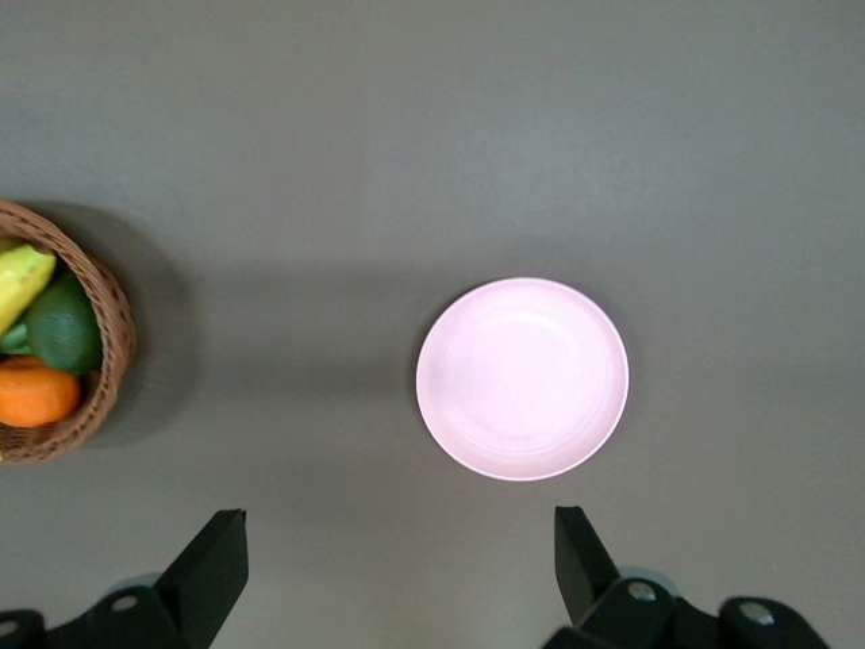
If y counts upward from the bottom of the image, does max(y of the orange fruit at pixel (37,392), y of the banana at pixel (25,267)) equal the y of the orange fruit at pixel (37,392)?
no

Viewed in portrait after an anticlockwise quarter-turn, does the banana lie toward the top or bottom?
bottom

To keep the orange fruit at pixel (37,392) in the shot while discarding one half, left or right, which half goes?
right

